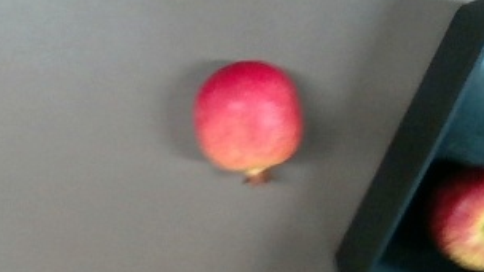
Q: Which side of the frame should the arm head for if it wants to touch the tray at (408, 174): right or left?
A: right
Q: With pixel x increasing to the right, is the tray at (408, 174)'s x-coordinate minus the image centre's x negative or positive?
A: positive
